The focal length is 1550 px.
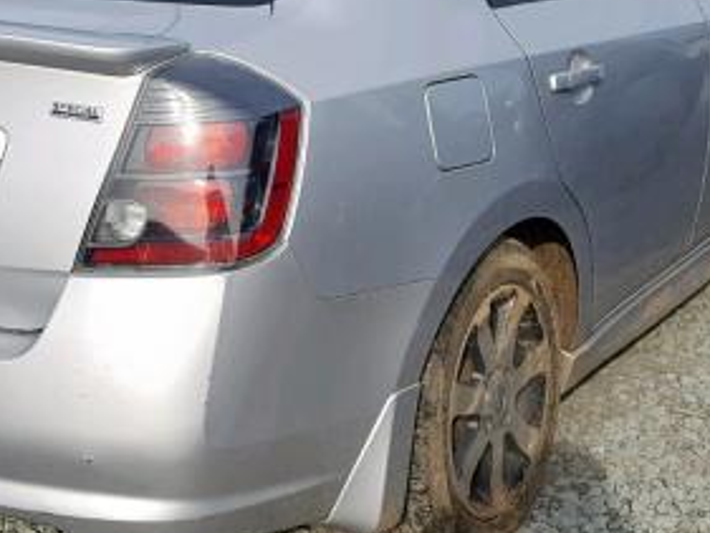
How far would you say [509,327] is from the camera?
3170 mm

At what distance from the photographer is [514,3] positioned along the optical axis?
10.5 feet

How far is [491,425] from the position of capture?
3.19 meters

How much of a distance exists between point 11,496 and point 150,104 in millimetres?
685

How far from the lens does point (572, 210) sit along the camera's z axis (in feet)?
10.8

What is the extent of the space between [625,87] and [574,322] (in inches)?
21.2

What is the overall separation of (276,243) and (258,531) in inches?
20.5

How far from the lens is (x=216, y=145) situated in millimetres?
2459

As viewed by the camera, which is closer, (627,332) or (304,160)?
(304,160)

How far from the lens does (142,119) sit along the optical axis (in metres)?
2.45

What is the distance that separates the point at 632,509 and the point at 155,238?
157 cm

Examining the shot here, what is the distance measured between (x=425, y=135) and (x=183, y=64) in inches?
20.2

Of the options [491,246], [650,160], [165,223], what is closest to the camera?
[165,223]

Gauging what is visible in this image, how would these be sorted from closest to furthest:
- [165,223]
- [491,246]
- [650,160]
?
[165,223] < [491,246] < [650,160]

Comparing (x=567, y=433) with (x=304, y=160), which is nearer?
(x=304, y=160)

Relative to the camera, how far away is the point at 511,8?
10.4 feet

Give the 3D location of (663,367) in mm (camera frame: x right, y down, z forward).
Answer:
(854, 278, 4383)

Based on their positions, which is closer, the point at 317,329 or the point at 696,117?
the point at 317,329

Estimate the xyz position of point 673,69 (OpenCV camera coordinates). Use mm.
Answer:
(759, -471, 3718)

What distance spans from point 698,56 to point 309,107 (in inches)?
63.4

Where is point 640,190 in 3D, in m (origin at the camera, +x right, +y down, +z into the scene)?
(0.66, -0.18, 3.63)

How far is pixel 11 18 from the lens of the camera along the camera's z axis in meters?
2.69

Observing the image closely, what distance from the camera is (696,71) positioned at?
3841 millimetres
